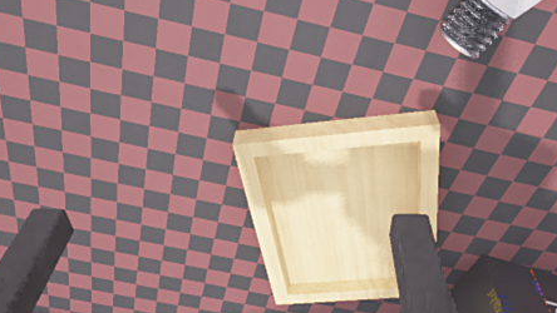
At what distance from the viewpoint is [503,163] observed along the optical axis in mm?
208

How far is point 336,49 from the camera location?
0.590 ft

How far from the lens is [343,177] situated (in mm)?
214

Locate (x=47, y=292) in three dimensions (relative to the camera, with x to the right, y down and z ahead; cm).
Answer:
(-13.3, 7.8, 28.4)

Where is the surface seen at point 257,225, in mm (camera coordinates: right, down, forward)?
(-10, 32, 226)

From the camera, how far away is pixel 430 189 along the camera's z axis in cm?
20.6

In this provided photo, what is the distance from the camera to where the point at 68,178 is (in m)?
0.23

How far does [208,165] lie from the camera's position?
0.717ft

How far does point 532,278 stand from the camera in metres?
0.24

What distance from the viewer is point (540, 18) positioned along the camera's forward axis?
16.8cm

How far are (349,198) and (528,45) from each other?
9.6 cm

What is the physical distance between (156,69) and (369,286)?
0.15m
